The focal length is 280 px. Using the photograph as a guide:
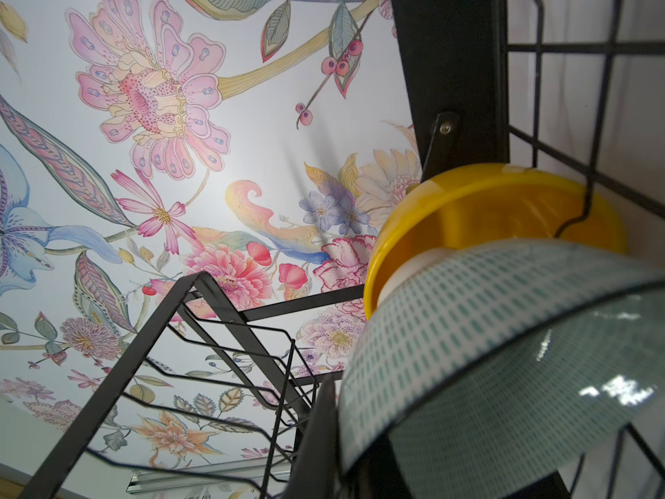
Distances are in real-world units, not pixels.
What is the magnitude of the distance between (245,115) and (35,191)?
26.4 cm

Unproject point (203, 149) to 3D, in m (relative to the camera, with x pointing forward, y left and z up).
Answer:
(0.289, 0.132, 0.097)

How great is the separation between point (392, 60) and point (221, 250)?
0.279m

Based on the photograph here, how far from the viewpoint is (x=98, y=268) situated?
0.391 metres

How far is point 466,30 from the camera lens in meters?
0.110

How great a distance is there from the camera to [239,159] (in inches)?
11.54

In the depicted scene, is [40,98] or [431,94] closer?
[431,94]

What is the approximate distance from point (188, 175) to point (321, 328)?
0.272 meters

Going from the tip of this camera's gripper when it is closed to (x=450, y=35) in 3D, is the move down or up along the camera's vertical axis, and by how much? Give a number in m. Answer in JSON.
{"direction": "up", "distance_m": 0.131}

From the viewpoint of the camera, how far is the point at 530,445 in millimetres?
115

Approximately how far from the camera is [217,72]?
0.815 feet

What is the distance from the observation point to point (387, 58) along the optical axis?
232 mm

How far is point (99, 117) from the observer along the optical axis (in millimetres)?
275

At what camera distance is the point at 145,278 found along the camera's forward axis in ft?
1.305

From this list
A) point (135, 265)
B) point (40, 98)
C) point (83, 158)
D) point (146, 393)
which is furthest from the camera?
point (146, 393)

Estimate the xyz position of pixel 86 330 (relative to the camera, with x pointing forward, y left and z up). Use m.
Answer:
(0.469, 0.394, -0.121)

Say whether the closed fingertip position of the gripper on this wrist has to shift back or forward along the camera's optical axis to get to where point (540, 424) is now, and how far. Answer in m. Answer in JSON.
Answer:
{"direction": "forward", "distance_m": 0.019}

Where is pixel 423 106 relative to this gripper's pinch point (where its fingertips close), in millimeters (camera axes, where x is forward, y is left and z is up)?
(40, -43, 114)

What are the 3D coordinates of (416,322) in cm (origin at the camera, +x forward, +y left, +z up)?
(6.7, -2.0, -1.6)

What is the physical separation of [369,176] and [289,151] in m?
0.086

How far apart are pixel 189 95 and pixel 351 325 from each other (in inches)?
13.43

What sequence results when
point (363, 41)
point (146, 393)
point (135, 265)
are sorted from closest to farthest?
point (363, 41) < point (135, 265) < point (146, 393)

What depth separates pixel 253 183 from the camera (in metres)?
0.308

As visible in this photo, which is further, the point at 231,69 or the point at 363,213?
the point at 363,213

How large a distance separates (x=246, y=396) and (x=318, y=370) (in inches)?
6.51

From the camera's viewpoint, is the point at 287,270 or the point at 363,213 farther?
the point at 287,270

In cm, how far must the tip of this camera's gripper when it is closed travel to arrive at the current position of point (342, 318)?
33.4
